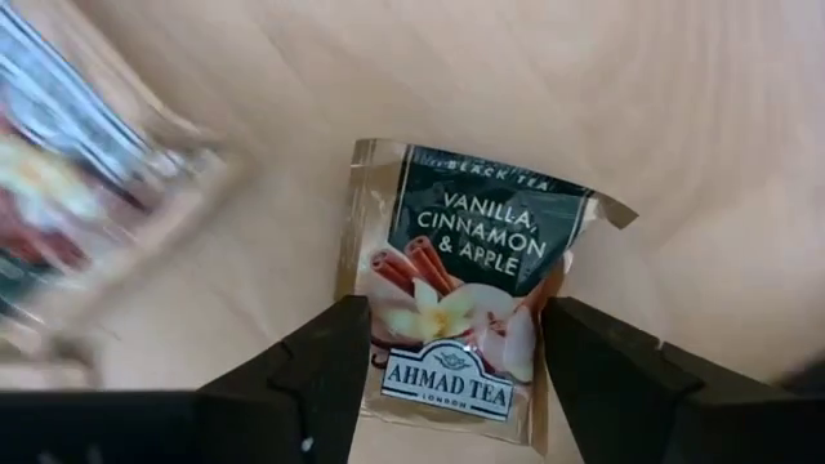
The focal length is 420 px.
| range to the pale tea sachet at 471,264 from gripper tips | 0.02 m |
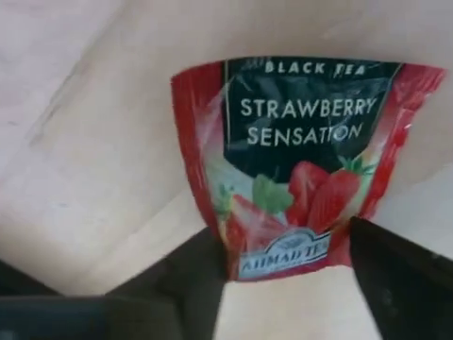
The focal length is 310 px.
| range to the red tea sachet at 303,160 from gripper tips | 0.05 m |
